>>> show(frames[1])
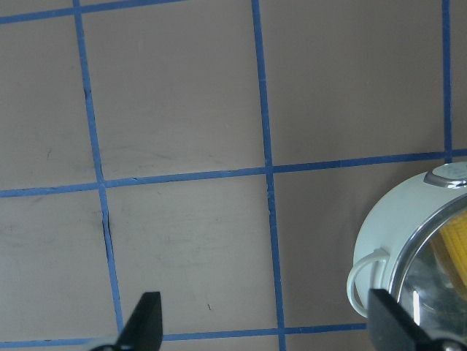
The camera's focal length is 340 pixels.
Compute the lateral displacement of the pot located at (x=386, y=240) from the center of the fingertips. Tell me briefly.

15.3 centimeters right, approximately.

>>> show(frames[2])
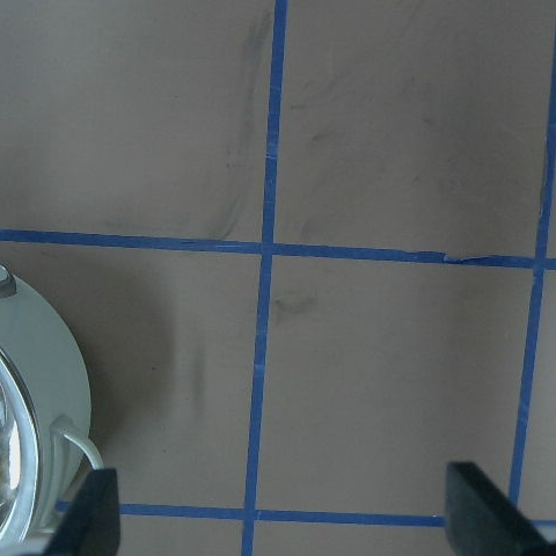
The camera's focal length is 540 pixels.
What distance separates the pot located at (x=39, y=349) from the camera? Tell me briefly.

Around 37.5 centimeters.

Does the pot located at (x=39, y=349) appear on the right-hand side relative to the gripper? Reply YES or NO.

NO

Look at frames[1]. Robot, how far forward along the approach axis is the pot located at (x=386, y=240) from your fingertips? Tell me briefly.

20.6 centimeters from the fingertips.

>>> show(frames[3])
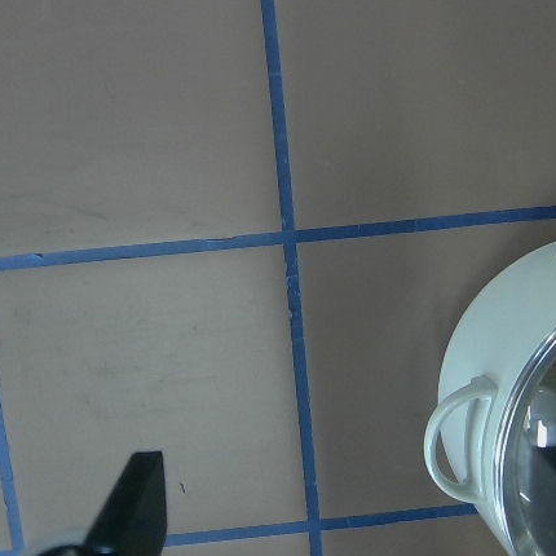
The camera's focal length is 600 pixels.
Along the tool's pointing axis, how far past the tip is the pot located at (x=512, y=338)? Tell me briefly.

20.2 centimeters forward.

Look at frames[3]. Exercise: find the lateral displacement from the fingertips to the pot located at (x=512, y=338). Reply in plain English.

11.9 centimeters right to line up with the pot located at (x=512, y=338).

